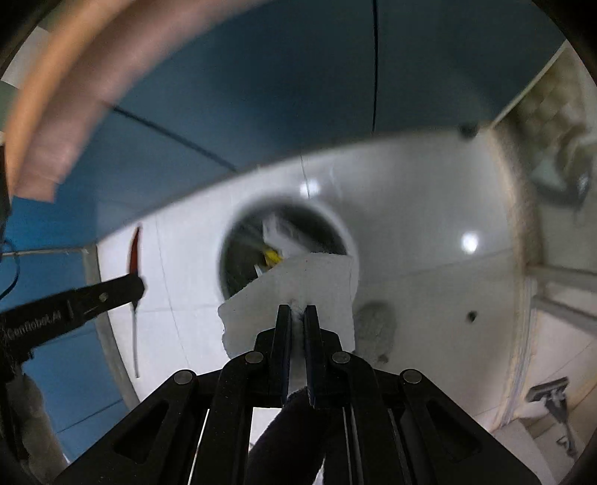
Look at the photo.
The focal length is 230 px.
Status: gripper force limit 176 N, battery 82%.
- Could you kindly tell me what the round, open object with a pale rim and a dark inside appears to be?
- A waste bin
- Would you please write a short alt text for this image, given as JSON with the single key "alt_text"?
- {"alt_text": "Wrist-camera view of a black gripper holding a white tissue or cloth over a round bin on a tiled floor"}
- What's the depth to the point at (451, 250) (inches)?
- 19.8 inches
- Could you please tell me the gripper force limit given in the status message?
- 176 N
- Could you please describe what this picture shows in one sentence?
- A black gripper holds a crumpled white tissue or cloth above a round bin on a pale tiled floor, with blue cabinet-like panels nearby.
